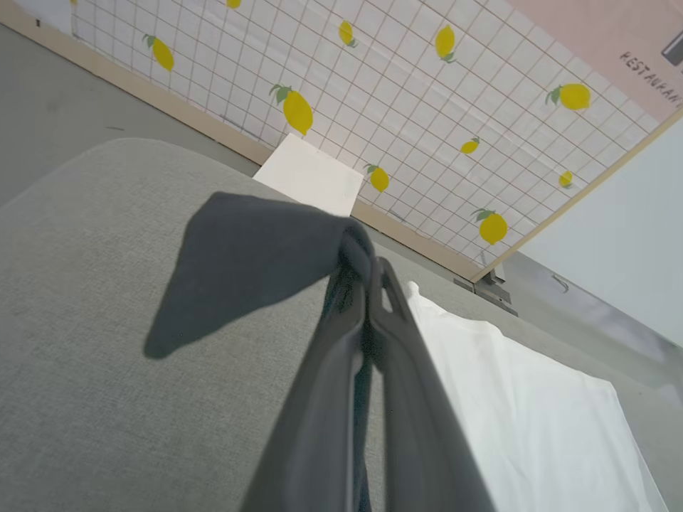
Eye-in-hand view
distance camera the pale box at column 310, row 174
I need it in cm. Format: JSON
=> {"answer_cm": 81}
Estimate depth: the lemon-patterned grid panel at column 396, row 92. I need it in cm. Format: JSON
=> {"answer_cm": 74}
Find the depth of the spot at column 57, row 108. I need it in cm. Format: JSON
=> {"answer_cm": 79}
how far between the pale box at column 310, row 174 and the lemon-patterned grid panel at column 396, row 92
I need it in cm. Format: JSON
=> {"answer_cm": 27}
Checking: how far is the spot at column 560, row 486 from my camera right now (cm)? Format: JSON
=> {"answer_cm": 33}
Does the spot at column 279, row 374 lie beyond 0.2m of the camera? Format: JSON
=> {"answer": true}
